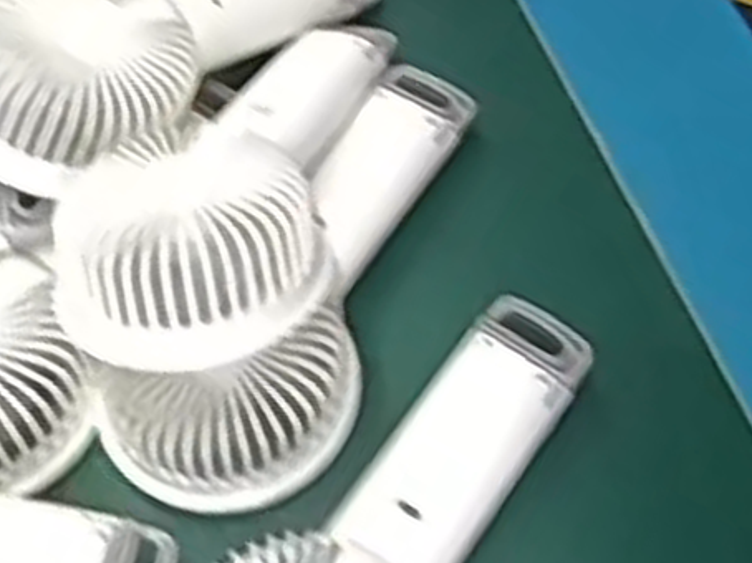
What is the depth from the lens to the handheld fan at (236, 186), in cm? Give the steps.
Edges: (50, 257), (390, 50)
Physical span across the view ≈ 14.2 cm
Span in the image = √((390 − 50)² + (257 − 50)²) = 398 px
Focal length ≈ 1270 px
Distance = focal length × physical span ÷ span in the image = 1270 × 14.2 ÷ 398 = 45.3 cm
